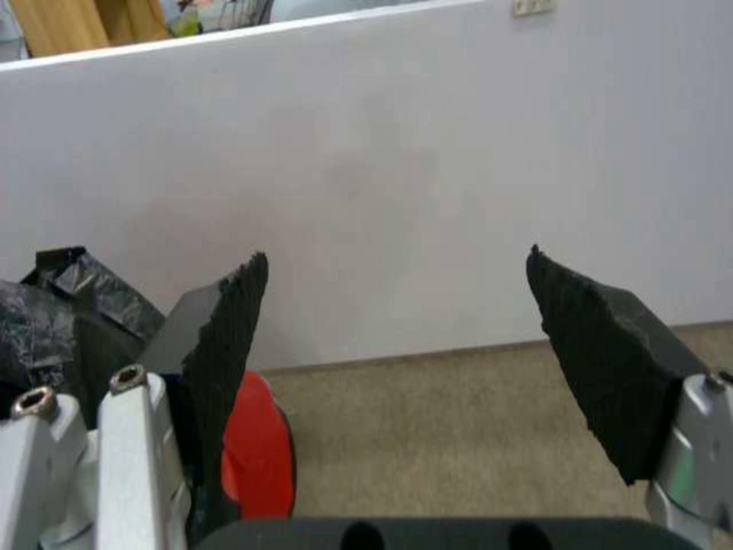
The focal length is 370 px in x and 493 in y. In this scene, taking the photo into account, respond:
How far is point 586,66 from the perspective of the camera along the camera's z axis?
42.9 cm

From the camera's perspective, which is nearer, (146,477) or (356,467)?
(146,477)

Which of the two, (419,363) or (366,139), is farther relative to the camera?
(419,363)

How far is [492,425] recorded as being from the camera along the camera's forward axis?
57.5 cm

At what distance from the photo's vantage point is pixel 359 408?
0.611 m

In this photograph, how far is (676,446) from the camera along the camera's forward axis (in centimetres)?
7.6

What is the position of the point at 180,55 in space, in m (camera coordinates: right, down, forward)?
(-0.208, -0.186, 0.412)

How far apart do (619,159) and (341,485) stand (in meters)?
0.506

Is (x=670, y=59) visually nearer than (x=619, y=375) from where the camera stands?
No

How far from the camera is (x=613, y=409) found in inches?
3.61

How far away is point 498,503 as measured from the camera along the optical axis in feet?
1.671

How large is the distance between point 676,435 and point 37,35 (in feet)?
8.018

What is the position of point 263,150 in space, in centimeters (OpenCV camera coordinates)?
(-13.0, -11.8, 46.4)

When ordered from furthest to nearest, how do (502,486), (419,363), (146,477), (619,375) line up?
(419,363)
(502,486)
(619,375)
(146,477)

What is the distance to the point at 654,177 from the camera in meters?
0.499

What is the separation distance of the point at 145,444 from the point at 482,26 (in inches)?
17.51

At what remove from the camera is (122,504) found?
2.21 inches

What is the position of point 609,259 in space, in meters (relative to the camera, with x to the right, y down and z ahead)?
(0.367, -0.020, 0.560)

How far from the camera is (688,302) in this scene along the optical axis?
0.609 meters

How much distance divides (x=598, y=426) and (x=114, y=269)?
2.046ft

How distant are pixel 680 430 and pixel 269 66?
0.436 m

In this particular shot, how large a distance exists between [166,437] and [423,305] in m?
0.532

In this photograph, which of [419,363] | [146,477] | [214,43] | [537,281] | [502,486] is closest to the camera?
[146,477]
